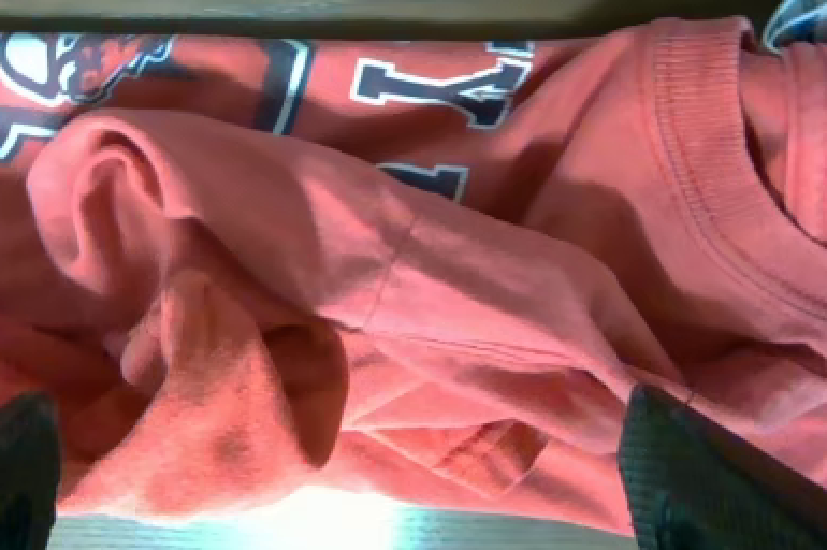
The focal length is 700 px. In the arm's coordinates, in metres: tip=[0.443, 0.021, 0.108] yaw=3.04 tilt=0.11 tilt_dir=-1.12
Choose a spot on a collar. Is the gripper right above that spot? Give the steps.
Collar: at (729, 172)
Going straight down, the gripper lands at: (357, 221)
Offset right in the picture ≈ 0.089 m
Offset up in the picture ≈ 0.013 m
Picture right, in the arm's axes = (cos(yaw), sin(yaw)) = (cos(3.04), sin(3.04)) = (-0.995, 0.101)
Picture up, in the arm's axes = (-sin(yaw), cos(yaw)) = (-0.101, -0.995)
Move = offset right * picture right + offset up * picture up = 0.089 * (-0.995, 0.101) + 0.013 * (-0.101, -0.995) = (-0.090, -0.004) m
Target = tip + move = (0.443, 0.021) + (-0.090, -0.004) = (0.353, 0.017) m
Distance to move = sqrt((-0.090)^2 + (-0.004)^2) = 0.090 m
Lined up (within 0.02 m)? 0.090 >= 0.02, so no
